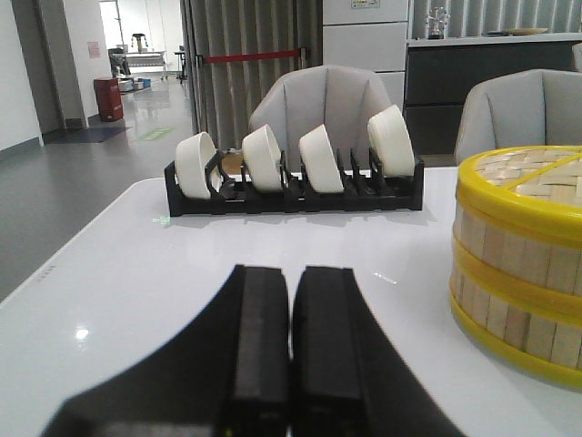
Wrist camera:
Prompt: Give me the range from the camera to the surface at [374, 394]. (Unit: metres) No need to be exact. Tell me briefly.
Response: Close to 0.07 m.

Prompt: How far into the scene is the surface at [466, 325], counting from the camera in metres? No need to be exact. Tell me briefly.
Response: Its depth is about 0.41 m.

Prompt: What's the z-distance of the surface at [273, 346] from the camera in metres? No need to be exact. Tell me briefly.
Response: 0.09 m from the camera.

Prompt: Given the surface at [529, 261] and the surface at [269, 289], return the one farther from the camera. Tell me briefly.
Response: The surface at [529, 261] is further away.

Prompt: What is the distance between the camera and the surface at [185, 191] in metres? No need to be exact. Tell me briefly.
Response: Maybe 0.71 m.

